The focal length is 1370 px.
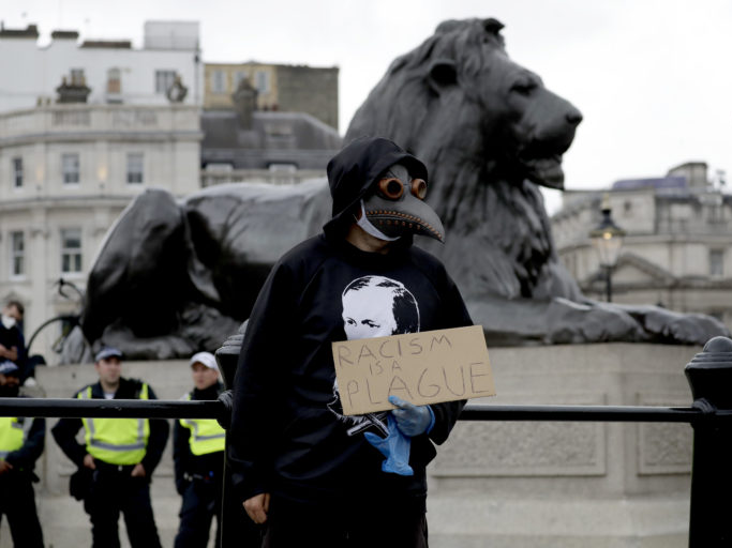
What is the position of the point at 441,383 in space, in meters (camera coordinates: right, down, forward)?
(0.19, 0.28, 3.51)

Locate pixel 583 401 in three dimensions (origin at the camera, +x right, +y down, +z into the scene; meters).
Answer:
(1.31, 0.77, 8.24)

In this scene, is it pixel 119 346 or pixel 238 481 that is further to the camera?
pixel 119 346

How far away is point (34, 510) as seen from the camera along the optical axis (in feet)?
30.3

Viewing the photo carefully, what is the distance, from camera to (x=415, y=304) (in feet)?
11.8

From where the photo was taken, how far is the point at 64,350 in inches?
458

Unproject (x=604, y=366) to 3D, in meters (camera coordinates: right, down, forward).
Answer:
(1.42, 0.55, 8.14)

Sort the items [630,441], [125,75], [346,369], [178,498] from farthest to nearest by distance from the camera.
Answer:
[125,75] → [178,498] → [630,441] → [346,369]

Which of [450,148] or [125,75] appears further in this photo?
[125,75]

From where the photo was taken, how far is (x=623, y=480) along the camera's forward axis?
8.11 metres

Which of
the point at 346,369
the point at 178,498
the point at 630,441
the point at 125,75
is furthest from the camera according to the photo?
the point at 125,75

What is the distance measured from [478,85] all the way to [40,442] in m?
3.79

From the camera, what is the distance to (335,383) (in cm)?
346

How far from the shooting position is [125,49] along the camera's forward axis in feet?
231

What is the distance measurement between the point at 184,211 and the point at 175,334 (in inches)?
37.8

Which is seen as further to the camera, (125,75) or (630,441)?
(125,75)

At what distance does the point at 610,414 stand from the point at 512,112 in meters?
4.67

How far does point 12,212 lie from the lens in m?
62.7

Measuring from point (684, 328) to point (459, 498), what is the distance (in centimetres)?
173

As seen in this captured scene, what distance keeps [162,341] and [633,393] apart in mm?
3844

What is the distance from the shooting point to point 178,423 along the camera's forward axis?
8940 mm

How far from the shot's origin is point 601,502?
809 cm

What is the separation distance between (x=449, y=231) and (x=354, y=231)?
5330mm
